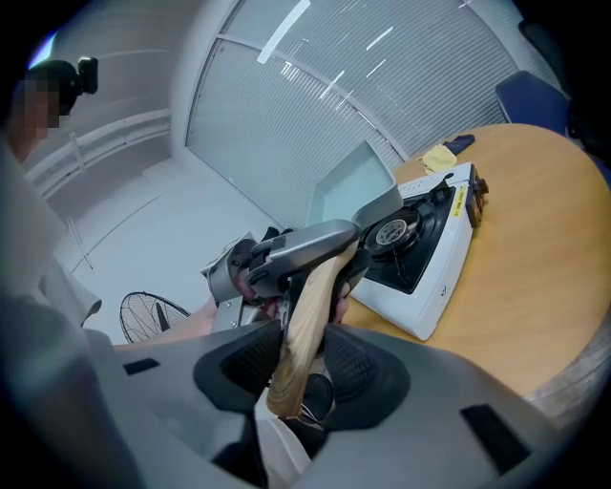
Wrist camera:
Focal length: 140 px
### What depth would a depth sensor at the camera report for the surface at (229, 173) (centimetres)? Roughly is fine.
Approximately 112 centimeters

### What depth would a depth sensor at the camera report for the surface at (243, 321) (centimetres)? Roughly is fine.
Approximately 10 centimeters

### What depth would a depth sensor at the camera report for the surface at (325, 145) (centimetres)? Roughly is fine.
Approximately 78 centimeters

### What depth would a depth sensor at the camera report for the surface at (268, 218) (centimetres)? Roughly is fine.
Approximately 135 centimeters

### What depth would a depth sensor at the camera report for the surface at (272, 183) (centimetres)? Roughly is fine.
Approximately 108 centimeters

